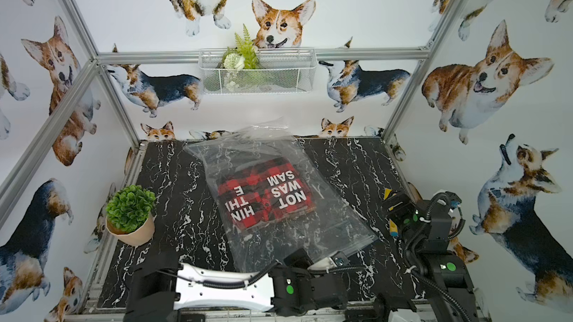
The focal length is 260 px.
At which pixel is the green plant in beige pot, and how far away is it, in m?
(129, 215), 0.821 m
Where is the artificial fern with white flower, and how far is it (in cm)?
(243, 59), 83.3 cm
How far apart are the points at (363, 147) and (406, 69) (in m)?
0.358
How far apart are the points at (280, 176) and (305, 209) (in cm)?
14.7
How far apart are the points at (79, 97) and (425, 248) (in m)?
1.013
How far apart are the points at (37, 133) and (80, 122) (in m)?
0.192
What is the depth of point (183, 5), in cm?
83.3
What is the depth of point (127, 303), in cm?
44.9
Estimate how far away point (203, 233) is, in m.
0.944
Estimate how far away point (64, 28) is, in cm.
80.9
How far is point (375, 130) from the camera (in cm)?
126.6
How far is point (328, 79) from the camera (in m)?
1.049
